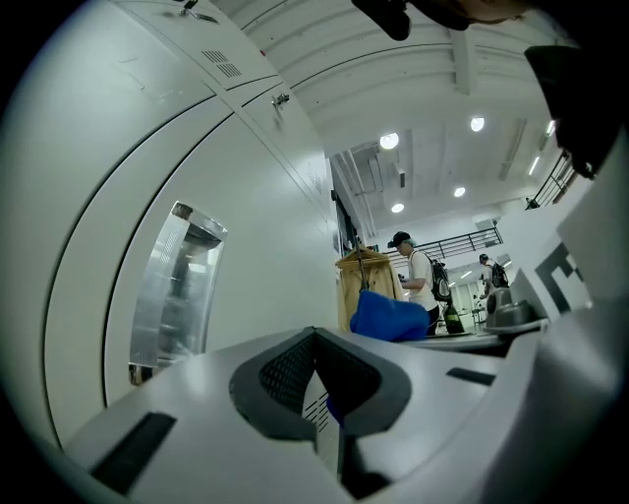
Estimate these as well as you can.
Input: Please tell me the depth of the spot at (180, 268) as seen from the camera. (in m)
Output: roughly 0.070m
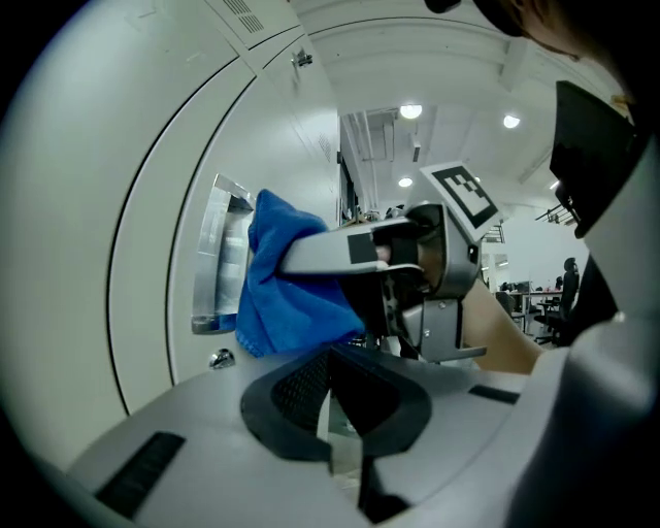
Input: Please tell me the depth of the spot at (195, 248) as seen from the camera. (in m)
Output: roughly 0.078m
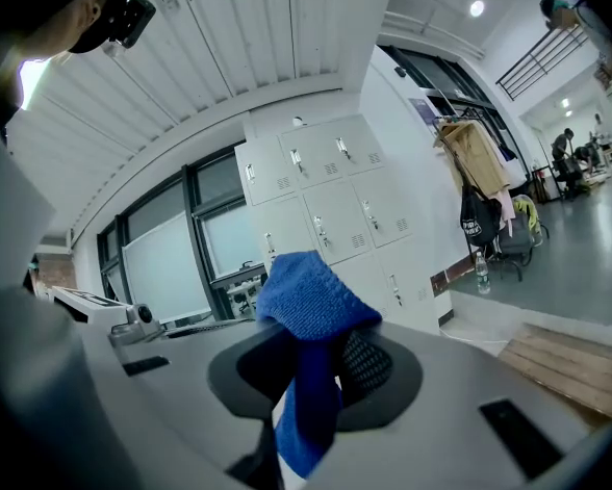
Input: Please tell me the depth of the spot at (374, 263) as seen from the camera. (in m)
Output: roughly 0.831m
